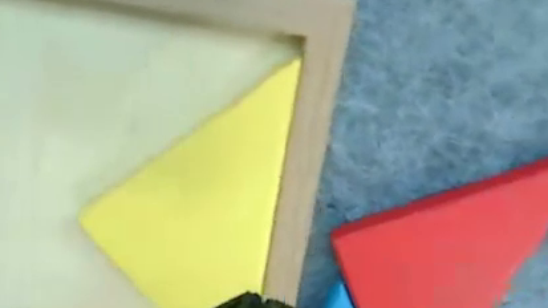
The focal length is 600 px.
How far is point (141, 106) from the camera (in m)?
0.15
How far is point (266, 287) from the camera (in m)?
0.16
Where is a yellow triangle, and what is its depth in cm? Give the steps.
Location: (199, 206)
Edges: (185, 137), (267, 251)
Size in the image = √((267 − 185)² + (251 − 137)²) = 140 px
Real size ≈ 3.7 cm
Distance from the camera = focal length × real size ÷ size in the image = 600 × 3.7 ÷ 140 = 15.9 cm
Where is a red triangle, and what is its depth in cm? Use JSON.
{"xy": [451, 259], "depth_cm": 15.7}
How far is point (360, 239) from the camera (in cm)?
15.6
